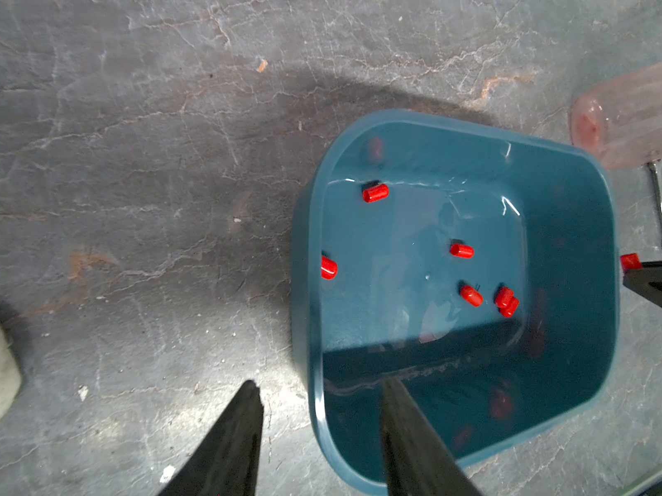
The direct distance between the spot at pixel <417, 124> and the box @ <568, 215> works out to 0.182 meters.
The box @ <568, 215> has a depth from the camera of 0.232 meters.
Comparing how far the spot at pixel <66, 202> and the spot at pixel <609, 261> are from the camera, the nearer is the spot at pixel <66, 202>.
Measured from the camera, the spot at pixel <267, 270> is 0.167 meters away.
